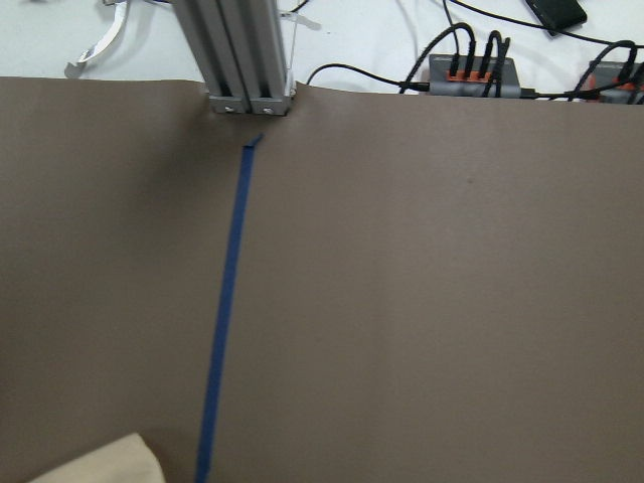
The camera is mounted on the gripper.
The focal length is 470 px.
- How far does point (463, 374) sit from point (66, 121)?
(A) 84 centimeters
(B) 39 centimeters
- (B)
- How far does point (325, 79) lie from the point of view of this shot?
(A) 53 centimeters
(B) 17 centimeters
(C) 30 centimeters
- (A)
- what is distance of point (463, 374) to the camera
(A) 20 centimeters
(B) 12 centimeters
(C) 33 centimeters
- (C)
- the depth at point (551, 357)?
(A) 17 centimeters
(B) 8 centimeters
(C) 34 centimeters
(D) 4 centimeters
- (C)
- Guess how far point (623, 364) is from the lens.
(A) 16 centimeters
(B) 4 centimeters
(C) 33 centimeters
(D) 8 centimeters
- (C)
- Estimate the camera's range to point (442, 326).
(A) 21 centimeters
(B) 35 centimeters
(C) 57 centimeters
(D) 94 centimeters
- (B)
